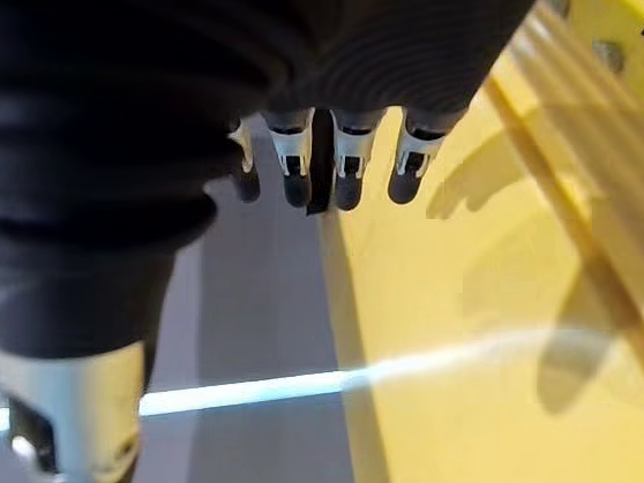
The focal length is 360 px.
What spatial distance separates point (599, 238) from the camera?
15.8 centimetres

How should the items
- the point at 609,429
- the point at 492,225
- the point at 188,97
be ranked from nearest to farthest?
1. the point at 188,97
2. the point at 609,429
3. the point at 492,225

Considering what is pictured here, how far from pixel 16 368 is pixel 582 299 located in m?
0.189

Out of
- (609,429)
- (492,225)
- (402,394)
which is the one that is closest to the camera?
(609,429)

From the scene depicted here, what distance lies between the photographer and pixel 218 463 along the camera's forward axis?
59.2cm

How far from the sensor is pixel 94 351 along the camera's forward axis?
5.8 cm

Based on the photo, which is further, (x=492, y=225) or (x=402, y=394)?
(x=402, y=394)

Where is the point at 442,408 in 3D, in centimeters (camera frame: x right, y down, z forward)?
(8.4, 11.8, 25.9)

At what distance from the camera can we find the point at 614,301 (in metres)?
0.148

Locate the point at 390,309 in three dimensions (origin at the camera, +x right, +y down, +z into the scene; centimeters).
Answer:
(6.2, 6.2, 33.5)

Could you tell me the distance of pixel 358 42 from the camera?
2.95 inches

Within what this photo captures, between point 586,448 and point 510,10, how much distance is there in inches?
6.66

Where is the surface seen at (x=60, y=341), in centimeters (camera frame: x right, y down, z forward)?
(-4.3, 1.6, 5.6)

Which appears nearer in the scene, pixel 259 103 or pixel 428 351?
pixel 259 103

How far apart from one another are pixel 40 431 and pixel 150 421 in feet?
2.083

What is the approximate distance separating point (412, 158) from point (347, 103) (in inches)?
2.22

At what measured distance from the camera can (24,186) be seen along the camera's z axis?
0.171 feet

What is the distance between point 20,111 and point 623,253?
193 mm

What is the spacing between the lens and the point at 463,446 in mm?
236

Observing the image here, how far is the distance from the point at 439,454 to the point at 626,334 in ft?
0.565

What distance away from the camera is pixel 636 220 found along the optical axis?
156 mm

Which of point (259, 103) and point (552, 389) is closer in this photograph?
point (259, 103)

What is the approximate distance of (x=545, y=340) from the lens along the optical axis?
175mm
